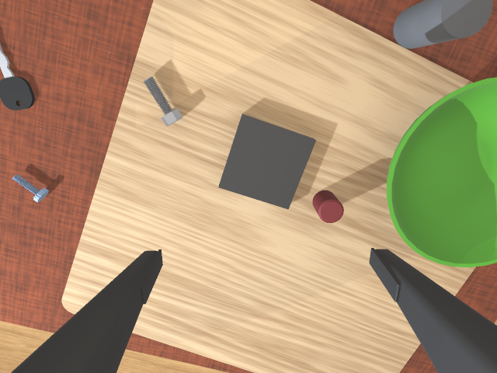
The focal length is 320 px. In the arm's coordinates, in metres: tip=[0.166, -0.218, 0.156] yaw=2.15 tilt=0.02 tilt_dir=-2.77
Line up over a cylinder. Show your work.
Cylinder: at (328, 207)
Spot straight below the gripper: (258, 193)
Offset right in the picture ≈ 0.051 m
Offset up in the picture ≈ -0.006 m
Picture right, in the arm's axes = (cos(yaw), sin(yaw)) = (cos(2.15), sin(2.15)) = (-0.547, 0.837)
Picture up, in the arm's axes = (-sin(yaw), cos(yaw)) = (-0.837, -0.547)
Move = offset right · picture right + offset up · picture up = 0.051 · (-0.547, 0.837) + (-0.006) · (-0.837, -0.547) = (-0.023, 0.046) m
Goal = tip + move = (0.166, -0.218) + (-0.023, 0.046) = (0.143, -0.172) m
Distance to move = √((-0.023)² + 0.046²) = 0.051 m
Lined up already (within 0.02 m)? 0.051 ≥ 0.02, so no
